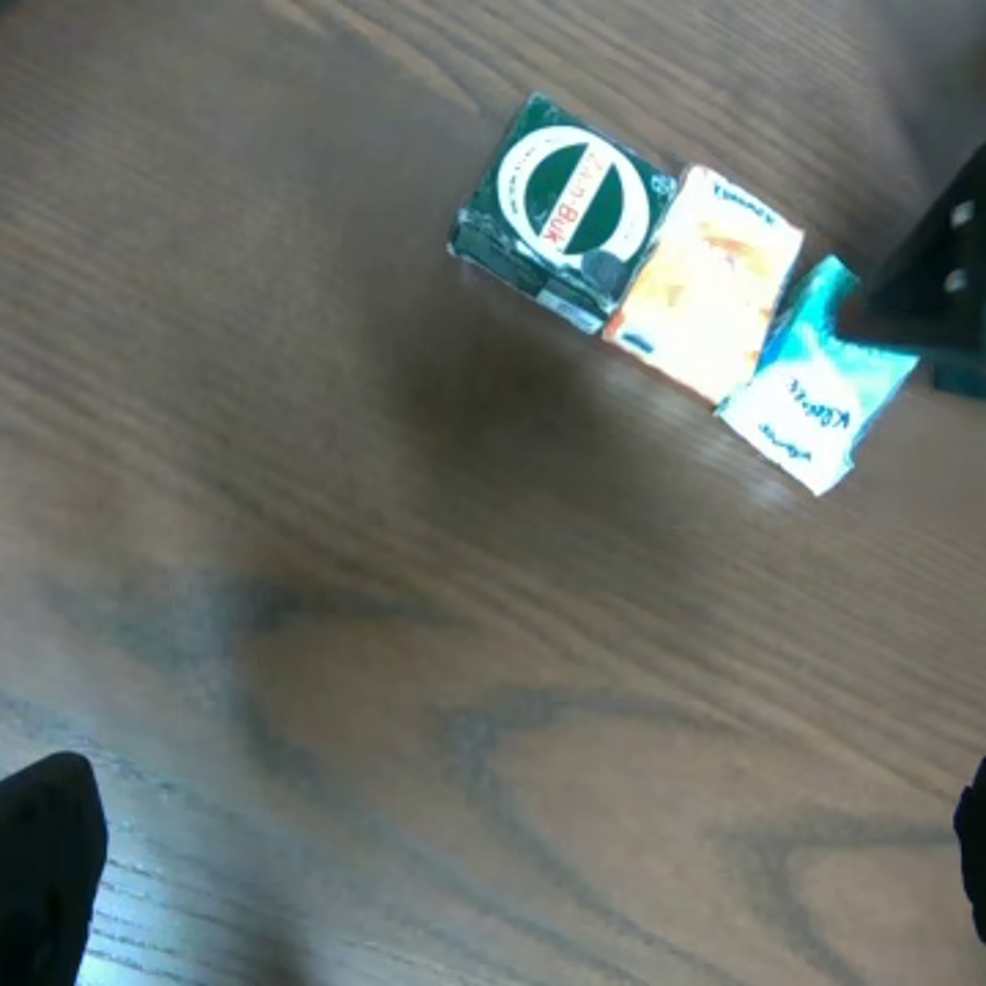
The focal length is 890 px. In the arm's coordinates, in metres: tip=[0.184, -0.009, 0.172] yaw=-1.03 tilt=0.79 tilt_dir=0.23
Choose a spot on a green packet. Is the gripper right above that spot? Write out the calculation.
Green packet: pixel (562, 215)
Spot straight below the gripper: (336, 772)
Offset right in the picture ~ 0.061 m
Offset up in the picture ~ 0.184 m
Picture right, in the arm's axes = (cos(yaw), sin(yaw)) = (cos(-1.03), sin(-1.03)) = (0.515, -0.857)
Picture up, in the arm's axes = (-sin(yaw), cos(yaw)) = (0.857, 0.515)
Move = offset right * picture right + offset up * picture up = 0.061 * (0.515, -0.857) + 0.184 * (0.857, 0.515) = (0.189, 0.042) m
New position = tip + move = (0.184, -0.009) + (0.189, 0.042) = (0.373, 0.033) m
Length of the move = sqrt(0.189**2 + 0.042**2) = 0.194 m
Lined up (within 0.02 m)? 0.194 >= 0.02, so no
